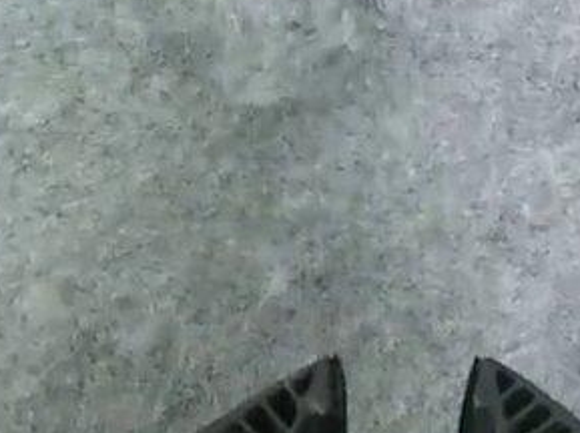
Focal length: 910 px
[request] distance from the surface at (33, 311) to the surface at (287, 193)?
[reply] 0.063 m.
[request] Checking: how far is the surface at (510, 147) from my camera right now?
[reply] 0.223 m.
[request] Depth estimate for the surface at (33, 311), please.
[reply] 0.210 m.
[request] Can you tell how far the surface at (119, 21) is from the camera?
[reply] 0.237 m.
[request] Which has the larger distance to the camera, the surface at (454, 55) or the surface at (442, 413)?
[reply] The surface at (454, 55).
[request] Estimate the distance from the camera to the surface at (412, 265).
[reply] 0.212 m.
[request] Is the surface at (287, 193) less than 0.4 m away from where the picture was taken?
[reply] Yes.
